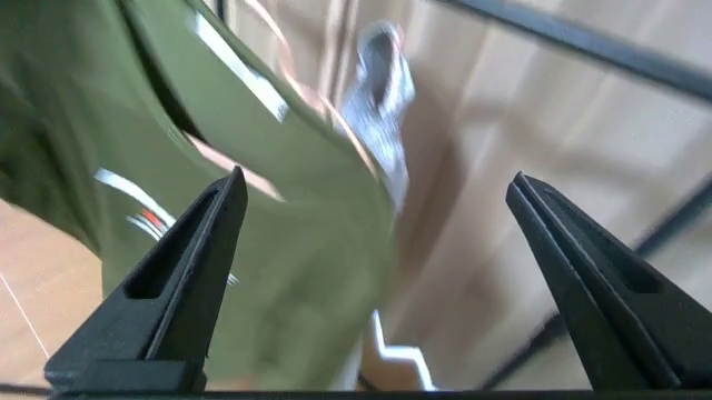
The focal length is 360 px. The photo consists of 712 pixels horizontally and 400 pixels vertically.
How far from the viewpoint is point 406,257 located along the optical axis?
1038mm

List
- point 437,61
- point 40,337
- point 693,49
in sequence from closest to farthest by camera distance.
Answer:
point 693,49 < point 437,61 < point 40,337

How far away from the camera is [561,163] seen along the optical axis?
2.128ft

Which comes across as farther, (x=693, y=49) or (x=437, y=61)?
(x=437, y=61)

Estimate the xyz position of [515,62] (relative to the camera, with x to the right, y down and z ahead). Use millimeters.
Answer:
(272, -232, 601)

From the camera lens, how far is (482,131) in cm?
70.2

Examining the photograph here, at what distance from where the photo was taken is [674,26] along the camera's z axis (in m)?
0.467

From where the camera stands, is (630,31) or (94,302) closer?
(630,31)

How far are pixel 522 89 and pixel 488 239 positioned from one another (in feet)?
1.174

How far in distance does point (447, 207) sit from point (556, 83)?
0.356 meters

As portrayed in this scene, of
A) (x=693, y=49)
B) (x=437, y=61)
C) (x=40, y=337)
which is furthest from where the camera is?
(x=40, y=337)

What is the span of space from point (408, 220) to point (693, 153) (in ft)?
1.860

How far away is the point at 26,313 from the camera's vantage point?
1.102m

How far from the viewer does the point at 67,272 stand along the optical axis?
47.48 inches

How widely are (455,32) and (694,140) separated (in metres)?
0.397

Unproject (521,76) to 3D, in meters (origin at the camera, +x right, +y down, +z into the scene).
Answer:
(0.284, -0.212, 0.607)

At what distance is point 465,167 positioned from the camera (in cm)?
76.7

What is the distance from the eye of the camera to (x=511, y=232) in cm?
79.1

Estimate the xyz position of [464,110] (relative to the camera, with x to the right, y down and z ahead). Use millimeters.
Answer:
(215, -176, 699)

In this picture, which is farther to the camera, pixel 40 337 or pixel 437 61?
pixel 40 337

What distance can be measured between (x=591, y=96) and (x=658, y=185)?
0.187 meters

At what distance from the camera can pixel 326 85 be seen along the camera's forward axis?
34.10 inches

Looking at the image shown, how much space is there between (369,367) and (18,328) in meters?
1.078
